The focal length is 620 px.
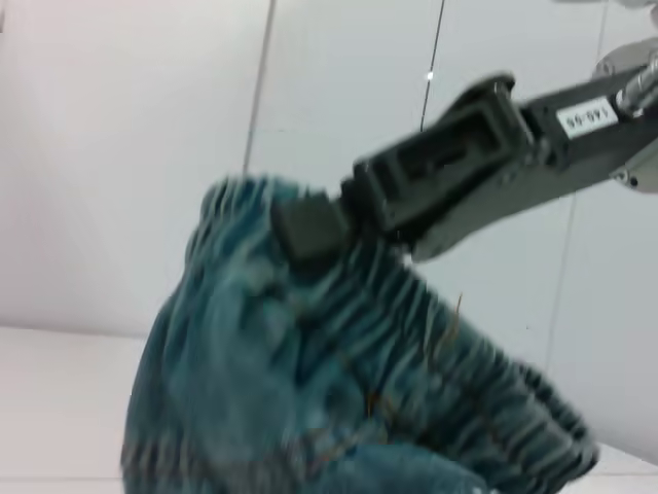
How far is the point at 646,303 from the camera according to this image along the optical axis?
2.785 ft

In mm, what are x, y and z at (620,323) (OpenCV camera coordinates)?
(412, 101, 875)

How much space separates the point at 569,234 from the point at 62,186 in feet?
2.526

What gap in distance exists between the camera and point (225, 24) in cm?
104.5

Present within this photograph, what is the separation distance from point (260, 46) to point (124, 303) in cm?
48.7

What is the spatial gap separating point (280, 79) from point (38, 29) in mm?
387

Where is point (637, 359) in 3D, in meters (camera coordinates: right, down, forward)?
(0.421, 0.145, 0.844)

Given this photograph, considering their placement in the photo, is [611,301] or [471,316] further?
[471,316]

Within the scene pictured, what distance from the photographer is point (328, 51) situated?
1148mm

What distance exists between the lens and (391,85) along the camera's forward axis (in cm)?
122.2

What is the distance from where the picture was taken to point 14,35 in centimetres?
89.6

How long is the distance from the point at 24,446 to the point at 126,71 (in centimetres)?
66.4

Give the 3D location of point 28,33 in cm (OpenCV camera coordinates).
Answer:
(-42.0, -31.1, 90.4)

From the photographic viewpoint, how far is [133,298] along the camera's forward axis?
1.011 metres

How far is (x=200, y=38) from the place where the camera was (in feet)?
3.372

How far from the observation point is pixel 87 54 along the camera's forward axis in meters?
0.945

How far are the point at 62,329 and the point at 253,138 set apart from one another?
17.26 inches

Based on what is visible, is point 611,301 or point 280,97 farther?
point 280,97

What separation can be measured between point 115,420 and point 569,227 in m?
0.718

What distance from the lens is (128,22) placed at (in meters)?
0.969

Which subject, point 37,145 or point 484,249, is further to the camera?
point 484,249
